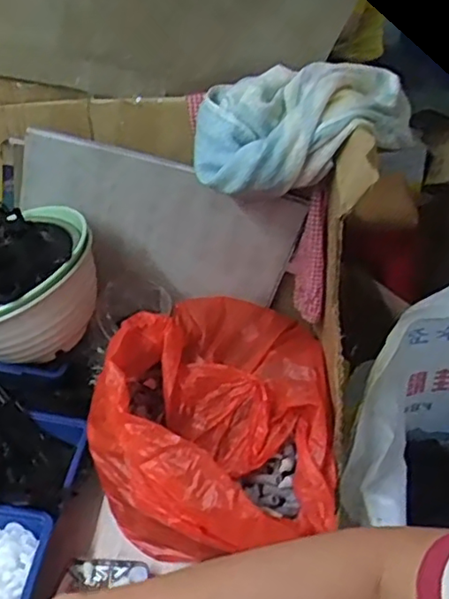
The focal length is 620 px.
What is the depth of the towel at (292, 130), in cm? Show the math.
Edge pixels: (192, 159), (403, 89)
Actual size ≈ 19.2 cm
Size in pixels = √((403 - 192)² + (159 - 89)²) = 222 px
Distance from the camera = focal length · actual size / size in pixels = 620 · 19.2 / 222 = 53.6 cm
